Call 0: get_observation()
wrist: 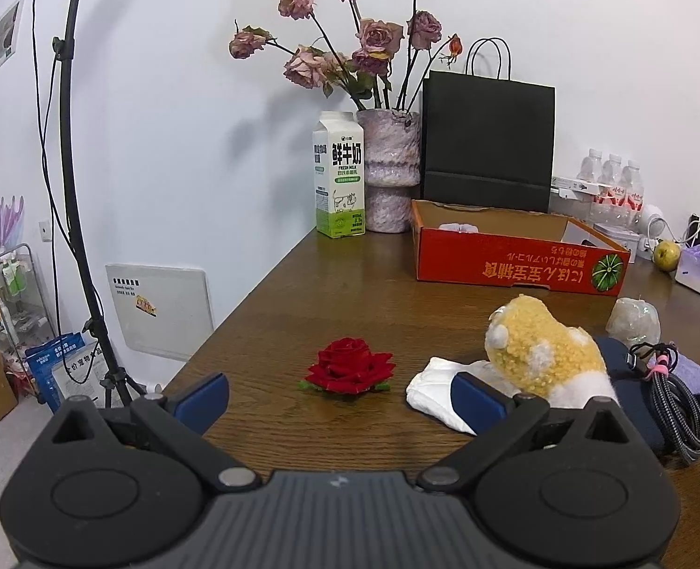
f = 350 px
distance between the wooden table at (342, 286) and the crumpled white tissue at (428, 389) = 0.22 m
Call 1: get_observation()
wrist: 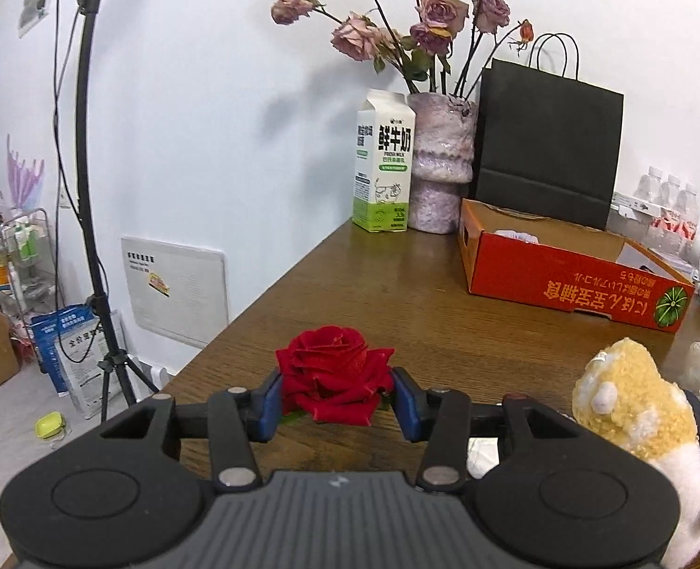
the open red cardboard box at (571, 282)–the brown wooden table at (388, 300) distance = 0.21 m
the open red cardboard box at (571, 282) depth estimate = 0.33 m
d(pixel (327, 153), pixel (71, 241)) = 1.12 m
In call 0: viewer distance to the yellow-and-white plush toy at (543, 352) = 0.19 m
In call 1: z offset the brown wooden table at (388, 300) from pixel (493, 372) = 0.10 m
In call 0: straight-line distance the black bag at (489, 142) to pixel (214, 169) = 0.64 m
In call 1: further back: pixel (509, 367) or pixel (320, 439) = pixel (509, 367)
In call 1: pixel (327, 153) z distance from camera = 0.70 m
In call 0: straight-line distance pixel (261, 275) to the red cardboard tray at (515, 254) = 0.66 m
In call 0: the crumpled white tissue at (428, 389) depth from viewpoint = 0.24 m
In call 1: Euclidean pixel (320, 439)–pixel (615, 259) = 0.61 m
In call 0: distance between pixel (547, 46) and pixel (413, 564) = 0.90 m
